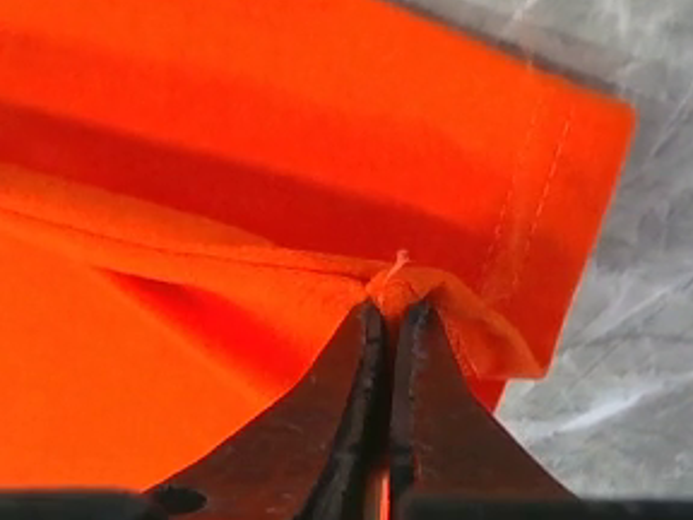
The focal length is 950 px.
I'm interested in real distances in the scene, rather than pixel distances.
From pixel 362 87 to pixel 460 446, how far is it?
0.345ft

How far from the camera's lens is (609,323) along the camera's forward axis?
205mm

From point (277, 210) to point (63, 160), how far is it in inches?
1.75

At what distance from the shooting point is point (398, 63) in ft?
0.588

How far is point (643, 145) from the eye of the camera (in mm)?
183

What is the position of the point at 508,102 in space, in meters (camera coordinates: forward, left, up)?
(0.179, -0.031, 0.030)

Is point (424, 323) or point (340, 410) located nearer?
point (340, 410)

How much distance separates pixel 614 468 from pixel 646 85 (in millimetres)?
96

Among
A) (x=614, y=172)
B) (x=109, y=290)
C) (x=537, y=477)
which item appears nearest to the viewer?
(x=537, y=477)

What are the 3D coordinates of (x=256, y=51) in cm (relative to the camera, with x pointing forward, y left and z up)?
(18.2, 1.7, 4.0)

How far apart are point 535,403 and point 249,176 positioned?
85 millimetres

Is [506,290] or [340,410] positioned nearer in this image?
[340,410]

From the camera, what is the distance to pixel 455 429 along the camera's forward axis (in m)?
0.094

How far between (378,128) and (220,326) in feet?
0.177

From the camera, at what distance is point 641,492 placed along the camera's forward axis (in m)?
0.228

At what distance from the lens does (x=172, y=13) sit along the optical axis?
7.11 inches

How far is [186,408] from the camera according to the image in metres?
0.218

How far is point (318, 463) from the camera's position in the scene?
0.285ft

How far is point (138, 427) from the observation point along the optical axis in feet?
0.732

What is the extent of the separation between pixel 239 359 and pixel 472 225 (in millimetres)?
58

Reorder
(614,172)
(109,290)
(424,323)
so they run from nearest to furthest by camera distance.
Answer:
(424,323)
(614,172)
(109,290)

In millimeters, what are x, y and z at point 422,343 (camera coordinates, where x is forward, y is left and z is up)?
(126, -10, -11)

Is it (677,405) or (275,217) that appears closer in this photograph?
(275,217)
